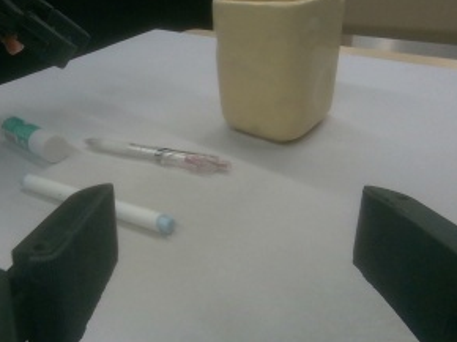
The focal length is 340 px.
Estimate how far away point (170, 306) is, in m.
0.18
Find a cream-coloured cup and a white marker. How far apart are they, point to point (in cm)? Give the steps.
Cream-coloured cup: at (278, 27), depth ≈ 23.4 cm
White marker: at (134, 215), depth ≈ 23.1 cm
Difference across the image ≈ 16.1 cm
Depth difference = 23.4 - 23.1 = 0.3 cm
Total distance = √(difference across the image² + depth difference²) = √(16.1² + 0.3²) = 16.1 cm
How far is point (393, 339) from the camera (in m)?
0.16
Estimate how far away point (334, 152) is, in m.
0.28
